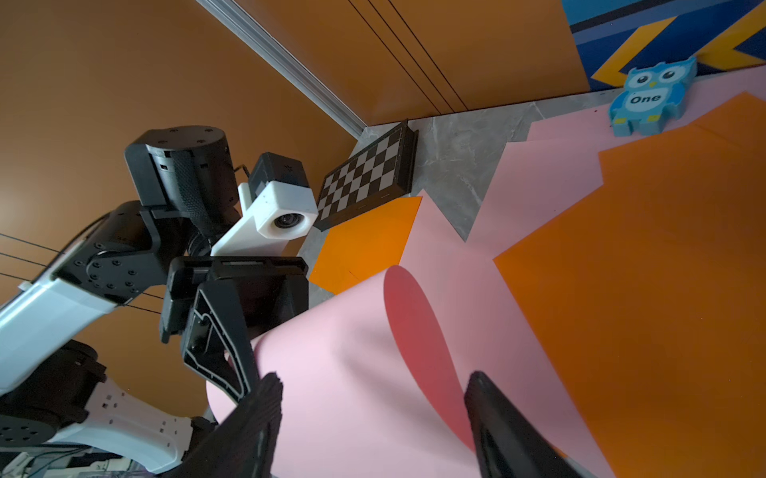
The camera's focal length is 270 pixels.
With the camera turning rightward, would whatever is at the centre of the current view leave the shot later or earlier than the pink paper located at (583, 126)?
Earlier
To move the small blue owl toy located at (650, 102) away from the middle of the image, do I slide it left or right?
Right
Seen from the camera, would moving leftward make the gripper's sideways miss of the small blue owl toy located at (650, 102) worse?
Yes
